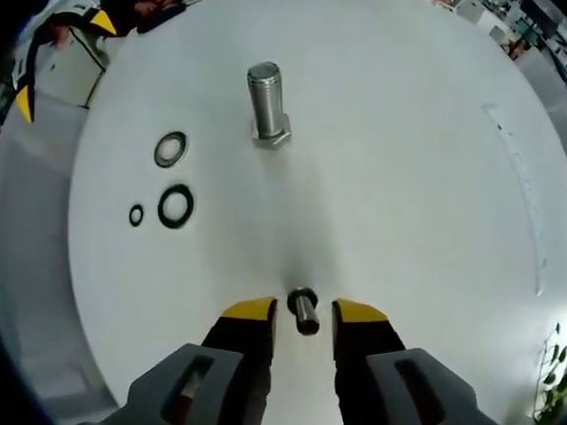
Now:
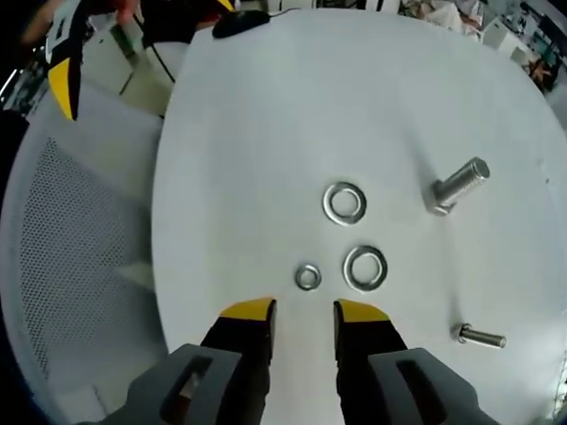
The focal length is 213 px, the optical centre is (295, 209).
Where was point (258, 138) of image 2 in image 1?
[132, 111]
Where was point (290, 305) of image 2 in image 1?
[125, 238]
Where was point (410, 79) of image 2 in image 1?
[289, 30]
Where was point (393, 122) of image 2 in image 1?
[243, 70]
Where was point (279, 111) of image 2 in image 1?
[152, 86]
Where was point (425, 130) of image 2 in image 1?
[280, 70]
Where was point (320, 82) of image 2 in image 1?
[192, 54]
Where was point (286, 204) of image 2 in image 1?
[133, 158]
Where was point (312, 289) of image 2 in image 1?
[137, 224]
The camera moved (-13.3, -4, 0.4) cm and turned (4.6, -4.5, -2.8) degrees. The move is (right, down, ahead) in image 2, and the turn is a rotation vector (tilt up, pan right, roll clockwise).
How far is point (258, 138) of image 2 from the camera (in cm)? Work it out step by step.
In image 1: (132, 111)
Lens distortion: too large to triangulate
Depth ~ 18.9 cm
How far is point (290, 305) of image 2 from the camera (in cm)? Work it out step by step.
In image 1: (125, 238)
Lens distortion: too large to triangulate
Depth ~ 14.3 cm
